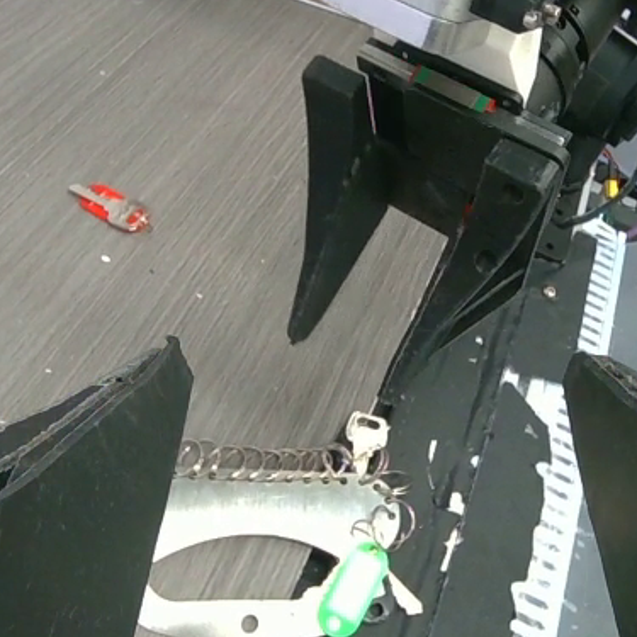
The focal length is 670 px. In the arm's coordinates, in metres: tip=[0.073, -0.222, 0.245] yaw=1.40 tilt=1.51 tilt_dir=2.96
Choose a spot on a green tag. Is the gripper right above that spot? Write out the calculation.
Green tag: at (357, 576)
Where the gripper would land: (266, 590)
Gap right in the picture ~ 0.044 m
Gap up in the picture ~ 0.006 m
Picture right, in the arm's axes = (cos(yaw), sin(yaw)) = (cos(1.40), sin(1.40)) = (0.170, 0.985)
Picture up, in the arm's axes = (-sin(yaw), cos(yaw)) = (-0.985, 0.170)
Move = gap right * picture right + gap up * picture up = 0.044 * (0.170, 0.985) + 0.006 * (-0.985, 0.170) = (0.002, 0.044) m
New position = tip + move = (0.073, -0.222) + (0.002, 0.044) = (0.075, -0.178) m
Length of the move = sqrt(0.002**2 + 0.044**2) = 0.044 m
Lined up (within 0.02 m)? 0.044 >= 0.02, so no
